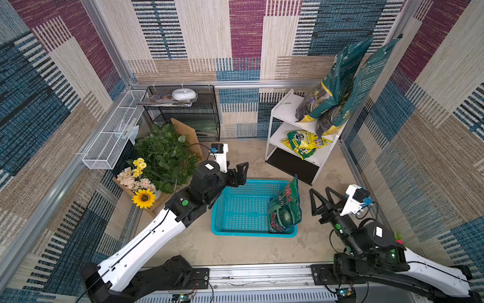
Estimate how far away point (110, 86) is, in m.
0.82
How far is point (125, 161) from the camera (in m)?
0.76
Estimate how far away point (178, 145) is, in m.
0.86
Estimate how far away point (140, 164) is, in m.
0.71
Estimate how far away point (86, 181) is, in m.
0.69
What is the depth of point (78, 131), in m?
0.66
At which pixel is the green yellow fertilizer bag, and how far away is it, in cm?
(304, 144), 89.8 cm
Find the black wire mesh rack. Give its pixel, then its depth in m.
(202, 116), 1.128 m
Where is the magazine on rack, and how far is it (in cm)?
(165, 99), 91.2 cm
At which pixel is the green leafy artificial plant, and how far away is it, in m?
(165, 154), 0.827 m
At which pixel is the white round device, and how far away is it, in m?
(182, 94), 0.904 m
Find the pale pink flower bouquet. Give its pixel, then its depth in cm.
(126, 177), 75.8 cm
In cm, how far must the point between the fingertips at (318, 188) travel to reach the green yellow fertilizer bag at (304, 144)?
32.4
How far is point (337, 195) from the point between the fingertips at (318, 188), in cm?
6.1
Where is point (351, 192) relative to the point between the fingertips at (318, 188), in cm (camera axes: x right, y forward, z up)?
5.1, -9.8, 0.6
